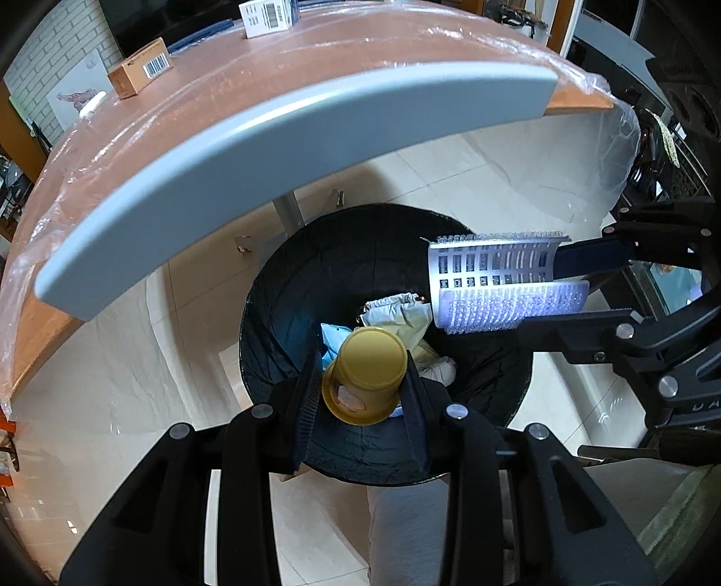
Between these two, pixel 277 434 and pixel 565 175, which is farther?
pixel 565 175

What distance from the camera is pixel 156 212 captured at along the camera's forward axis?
0.07m

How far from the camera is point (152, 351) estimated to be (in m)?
0.41

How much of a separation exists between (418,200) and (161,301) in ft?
3.78

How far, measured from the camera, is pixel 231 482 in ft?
0.16

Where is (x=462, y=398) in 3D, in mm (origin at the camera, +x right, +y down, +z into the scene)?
(106, 105, 254)

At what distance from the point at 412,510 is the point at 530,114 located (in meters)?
0.43

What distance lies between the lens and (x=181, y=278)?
3.233 ft

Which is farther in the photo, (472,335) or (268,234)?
(268,234)

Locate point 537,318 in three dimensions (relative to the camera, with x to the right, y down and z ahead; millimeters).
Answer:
(72, 9, 94)

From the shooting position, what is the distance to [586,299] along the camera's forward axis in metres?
0.09

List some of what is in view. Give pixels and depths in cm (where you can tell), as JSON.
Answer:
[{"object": "brown box", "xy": [139, 67]}, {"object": "yellow cup", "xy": [365, 374], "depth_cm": 9.2}, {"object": "white box", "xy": [266, 16]}, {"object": "grey edge bar", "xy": [293, 149], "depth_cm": 8.7}, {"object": "black-lined trash bin", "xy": [288, 310], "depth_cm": 27.2}]

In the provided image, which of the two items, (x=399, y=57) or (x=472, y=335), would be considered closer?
(x=399, y=57)

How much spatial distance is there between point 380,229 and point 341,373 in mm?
195

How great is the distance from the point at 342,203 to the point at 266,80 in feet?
3.17

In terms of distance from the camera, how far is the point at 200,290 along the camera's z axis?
37.80 inches

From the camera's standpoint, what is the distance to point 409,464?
0.611 feet

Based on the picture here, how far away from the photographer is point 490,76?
87 millimetres
